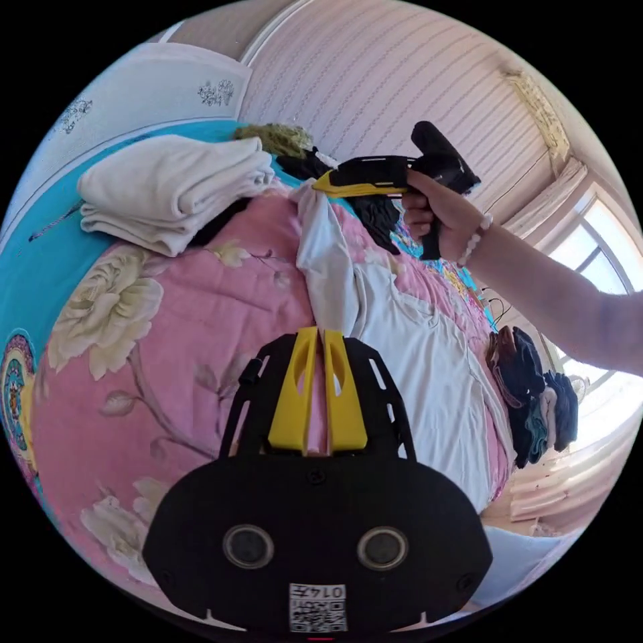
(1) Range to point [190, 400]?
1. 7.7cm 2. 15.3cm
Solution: 2
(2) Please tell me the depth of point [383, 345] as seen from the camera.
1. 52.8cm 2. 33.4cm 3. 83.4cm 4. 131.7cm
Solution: 2
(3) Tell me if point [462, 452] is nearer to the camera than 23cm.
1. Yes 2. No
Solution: 2
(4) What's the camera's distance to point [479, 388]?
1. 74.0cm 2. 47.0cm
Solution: 2
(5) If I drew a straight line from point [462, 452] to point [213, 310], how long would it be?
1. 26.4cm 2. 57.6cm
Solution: 2
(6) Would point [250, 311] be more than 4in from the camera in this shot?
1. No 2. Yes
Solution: 2
